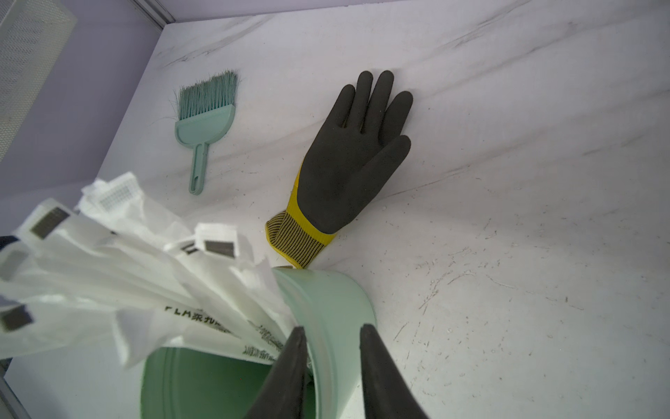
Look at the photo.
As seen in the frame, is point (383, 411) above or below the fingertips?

Below

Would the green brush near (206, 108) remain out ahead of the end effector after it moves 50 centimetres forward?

Nope

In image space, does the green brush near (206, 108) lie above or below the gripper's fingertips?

Above

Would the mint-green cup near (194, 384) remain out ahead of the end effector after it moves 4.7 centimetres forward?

Nope

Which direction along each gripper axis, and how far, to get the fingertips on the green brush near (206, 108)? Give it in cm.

Left by 21.3 centimetres, up by 4.7 centimetres, forward by 35.4 centimetres

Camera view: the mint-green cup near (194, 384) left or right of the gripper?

Left

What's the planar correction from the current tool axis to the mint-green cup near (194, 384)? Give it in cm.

Left by 8.5 centimetres, down by 6.9 centimetres

